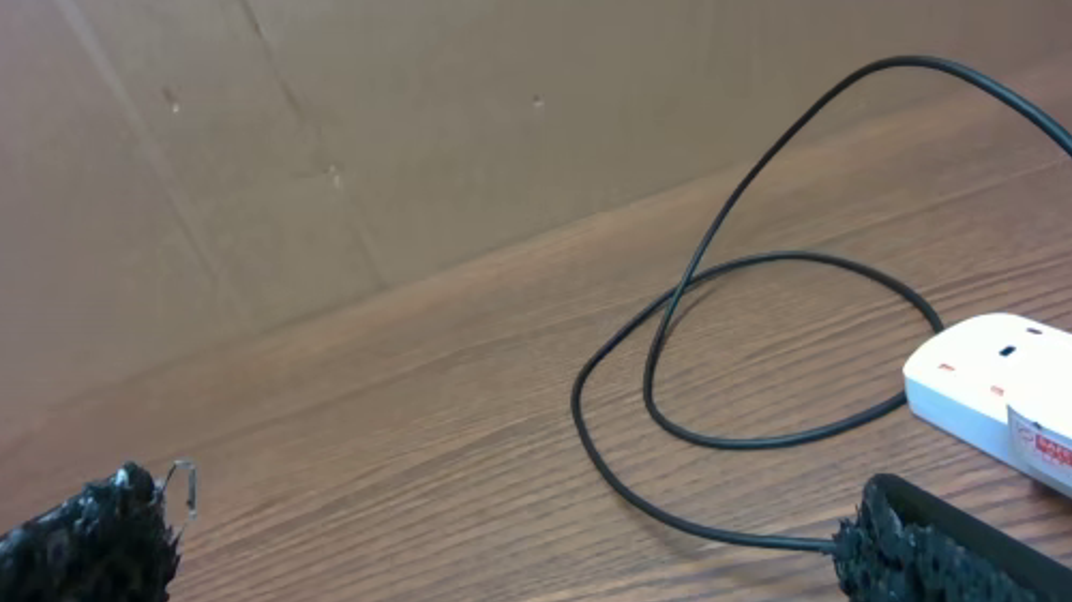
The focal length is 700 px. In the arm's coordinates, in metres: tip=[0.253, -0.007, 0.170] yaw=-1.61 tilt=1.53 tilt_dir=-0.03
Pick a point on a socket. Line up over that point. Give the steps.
Socket: at (1064, 403)
Going straight down, the gripper lands: below the picture
Gap right in the picture ≈ 0.145 m
Gap up in the picture ≈ 0.116 m
Picture right, in the arm's axes = (cos(yaw), sin(yaw)) = (cos(-1.61), sin(-1.61)) = (-0.039, -0.999)
Picture up, in the arm's axes = (-sin(yaw), cos(yaw)) = (0.999, -0.039)
Move = gap right × picture right + gap up × picture up = 0.145 × (-0.039, -0.999) + 0.116 × (0.999, -0.039) = (0.110, -0.149) m
Target = tip + move = (0.253, -0.007) + (0.110, -0.149) = (0.363, -0.156) m
Length of the move = √(0.110² + (-0.149)²) = 0.185 m
Already lined up (within 0.02 m)? 0.185 ≥ 0.02, so no
